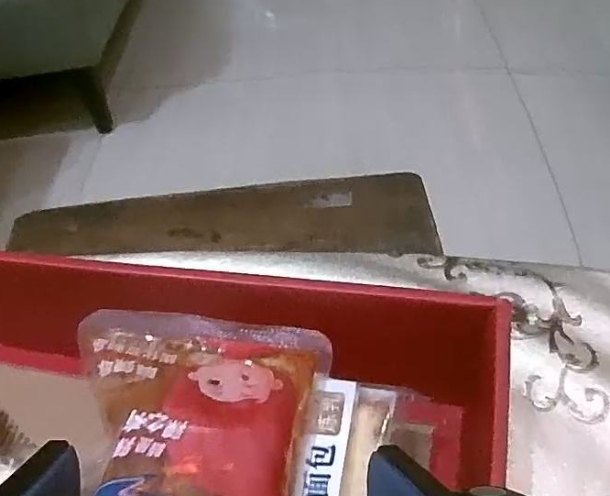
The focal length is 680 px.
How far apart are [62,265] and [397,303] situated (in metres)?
0.129

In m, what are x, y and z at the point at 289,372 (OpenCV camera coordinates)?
(-0.005, 0.040, 0.221)

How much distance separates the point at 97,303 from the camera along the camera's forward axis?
266mm

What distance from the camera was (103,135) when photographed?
0.901 metres

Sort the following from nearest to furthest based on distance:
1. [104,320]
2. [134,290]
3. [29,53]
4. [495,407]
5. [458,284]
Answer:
[495,407], [104,320], [134,290], [458,284], [29,53]

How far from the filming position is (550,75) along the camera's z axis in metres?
0.945

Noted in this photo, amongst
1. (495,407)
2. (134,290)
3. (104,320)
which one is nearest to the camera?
(495,407)

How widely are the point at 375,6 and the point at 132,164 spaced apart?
537 millimetres

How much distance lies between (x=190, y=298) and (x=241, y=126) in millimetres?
666

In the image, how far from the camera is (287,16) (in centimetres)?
112.1

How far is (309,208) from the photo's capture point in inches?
16.21

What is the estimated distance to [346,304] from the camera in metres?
0.240

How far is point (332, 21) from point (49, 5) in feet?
1.683

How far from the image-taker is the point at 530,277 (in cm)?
33.4

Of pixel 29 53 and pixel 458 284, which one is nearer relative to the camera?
pixel 458 284

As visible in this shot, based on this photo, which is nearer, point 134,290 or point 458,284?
point 134,290

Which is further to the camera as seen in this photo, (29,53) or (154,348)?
(29,53)

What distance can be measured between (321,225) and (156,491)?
244 millimetres

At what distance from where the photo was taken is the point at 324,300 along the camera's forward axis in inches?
9.44

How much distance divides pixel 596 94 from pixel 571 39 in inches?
6.57

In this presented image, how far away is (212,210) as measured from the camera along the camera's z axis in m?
0.418

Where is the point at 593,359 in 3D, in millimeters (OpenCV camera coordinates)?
(132, 48, 288)

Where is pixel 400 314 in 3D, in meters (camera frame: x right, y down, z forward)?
(0.034, 0.023, 0.238)
